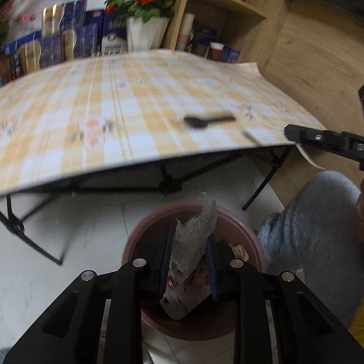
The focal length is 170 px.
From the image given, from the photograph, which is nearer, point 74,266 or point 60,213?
point 74,266

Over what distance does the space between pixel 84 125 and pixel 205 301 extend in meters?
0.463

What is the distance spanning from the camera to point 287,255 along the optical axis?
0.295 metres

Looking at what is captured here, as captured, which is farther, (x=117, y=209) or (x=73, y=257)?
(x=117, y=209)

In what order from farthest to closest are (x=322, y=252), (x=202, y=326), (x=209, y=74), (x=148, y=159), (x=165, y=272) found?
(x=209, y=74), (x=202, y=326), (x=322, y=252), (x=148, y=159), (x=165, y=272)

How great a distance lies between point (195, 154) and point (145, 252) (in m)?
0.130

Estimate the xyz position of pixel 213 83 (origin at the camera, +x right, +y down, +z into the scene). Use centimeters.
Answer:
(7.7, -25.1, 38.0)

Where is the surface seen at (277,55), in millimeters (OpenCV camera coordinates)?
(484, -664, 605)

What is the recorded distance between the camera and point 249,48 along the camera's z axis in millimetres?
635

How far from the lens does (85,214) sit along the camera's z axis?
60.5cm

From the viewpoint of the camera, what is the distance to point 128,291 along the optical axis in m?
0.056

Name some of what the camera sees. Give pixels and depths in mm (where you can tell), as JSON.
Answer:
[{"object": "brown-pink bin", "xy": [143, 224], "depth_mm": 287}, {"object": "crumpled clear plastic wrapper", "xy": [194, 232]}, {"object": "black fork", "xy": [207, 119], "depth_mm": 240}]

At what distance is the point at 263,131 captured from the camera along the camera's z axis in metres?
0.266

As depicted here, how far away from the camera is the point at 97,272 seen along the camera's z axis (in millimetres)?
483

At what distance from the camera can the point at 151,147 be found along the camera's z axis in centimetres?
18.2

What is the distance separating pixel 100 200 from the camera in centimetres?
65.8

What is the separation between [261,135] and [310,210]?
0.181 meters

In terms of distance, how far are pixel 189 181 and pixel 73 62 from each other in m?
0.719
